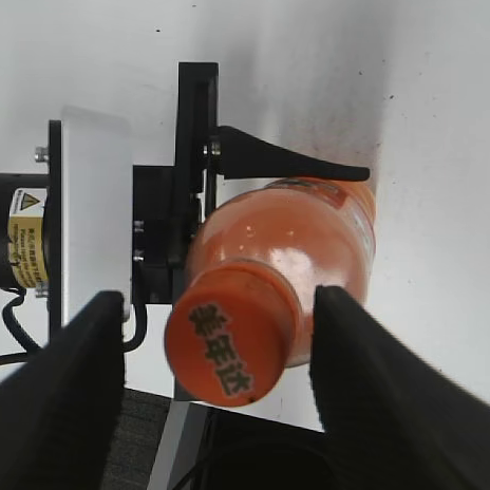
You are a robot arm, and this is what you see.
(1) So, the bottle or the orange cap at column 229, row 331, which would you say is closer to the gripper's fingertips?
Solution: orange cap
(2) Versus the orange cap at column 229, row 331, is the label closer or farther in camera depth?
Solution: farther
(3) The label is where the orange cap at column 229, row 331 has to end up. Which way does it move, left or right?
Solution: left
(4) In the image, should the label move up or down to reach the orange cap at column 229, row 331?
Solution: down
